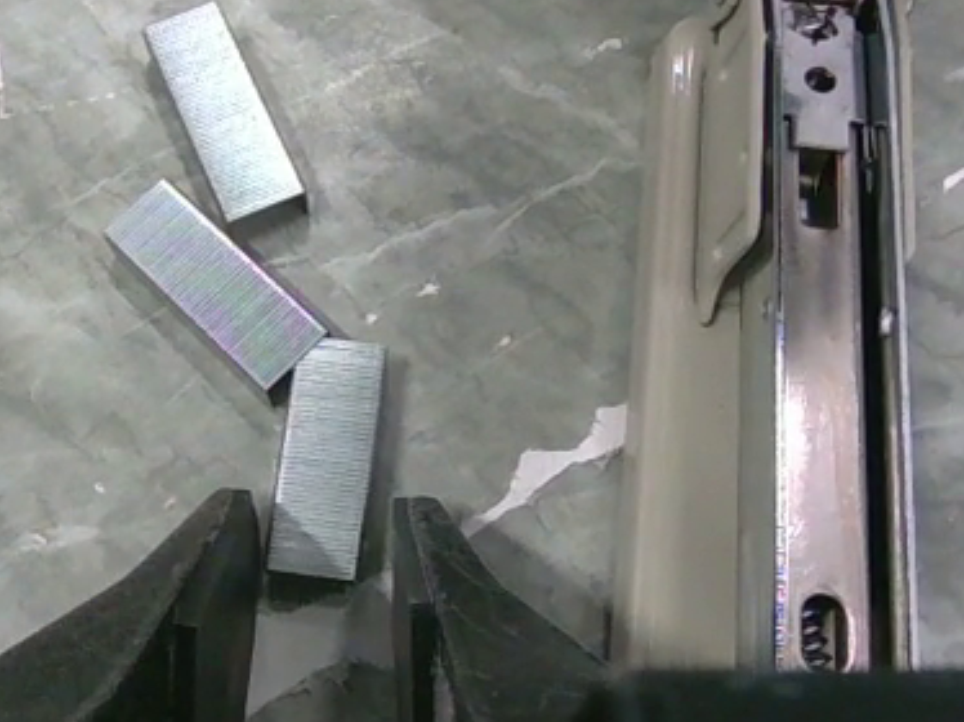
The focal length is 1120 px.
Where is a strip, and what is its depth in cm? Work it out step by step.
Location: (204, 274)
Edge pixels: (184, 312), (243, 254)
Span in the image = √((243 − 184)² + (312 − 254)²) = 83 px
Physical span ≈ 1.2 cm
Distance from the camera = focal length × physical span / span in the image = 1120 × 1.2 / 83 = 16.2 cm
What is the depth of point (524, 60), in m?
0.18
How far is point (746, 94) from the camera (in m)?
0.14
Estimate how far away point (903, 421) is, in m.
0.13
